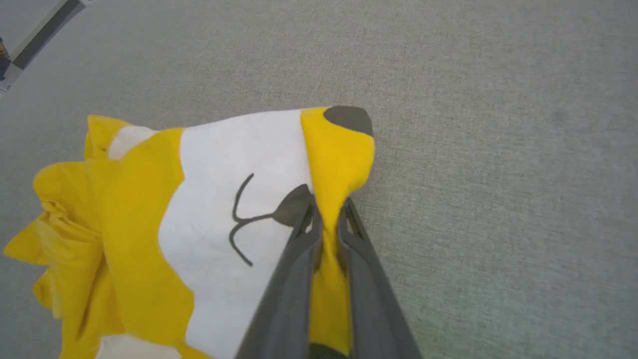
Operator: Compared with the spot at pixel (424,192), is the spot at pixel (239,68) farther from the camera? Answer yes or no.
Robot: Yes
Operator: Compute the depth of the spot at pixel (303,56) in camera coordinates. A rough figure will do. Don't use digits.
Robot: Nineteen centimetres
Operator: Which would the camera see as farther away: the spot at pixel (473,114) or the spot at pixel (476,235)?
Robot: The spot at pixel (473,114)
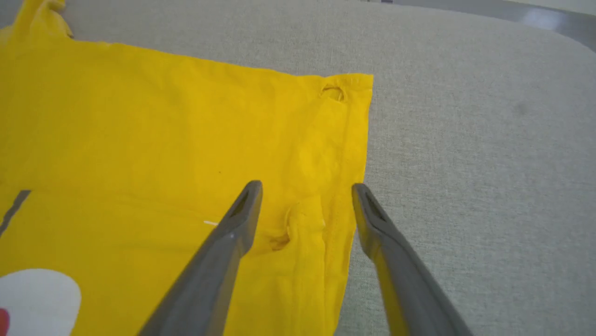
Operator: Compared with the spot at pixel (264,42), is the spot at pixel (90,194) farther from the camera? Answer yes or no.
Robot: No
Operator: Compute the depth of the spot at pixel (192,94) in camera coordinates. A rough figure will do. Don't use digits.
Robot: Nineteen centimetres
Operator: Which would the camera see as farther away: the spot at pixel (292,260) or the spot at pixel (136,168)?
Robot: The spot at pixel (136,168)
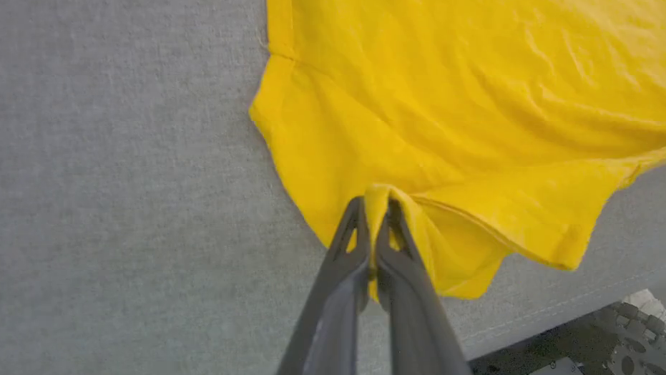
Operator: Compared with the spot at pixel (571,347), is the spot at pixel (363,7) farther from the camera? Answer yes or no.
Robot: No
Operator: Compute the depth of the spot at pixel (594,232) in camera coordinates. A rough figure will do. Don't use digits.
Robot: Twenty-one centimetres
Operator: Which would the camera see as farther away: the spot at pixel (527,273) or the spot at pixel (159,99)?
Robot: The spot at pixel (527,273)
